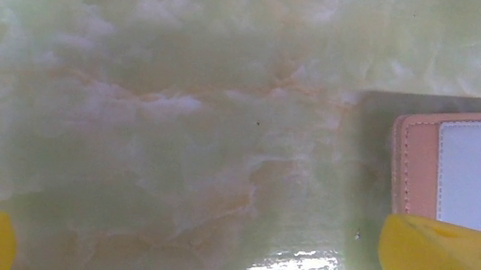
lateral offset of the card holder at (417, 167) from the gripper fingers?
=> right by 8 cm
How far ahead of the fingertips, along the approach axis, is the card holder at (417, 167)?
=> 3 cm
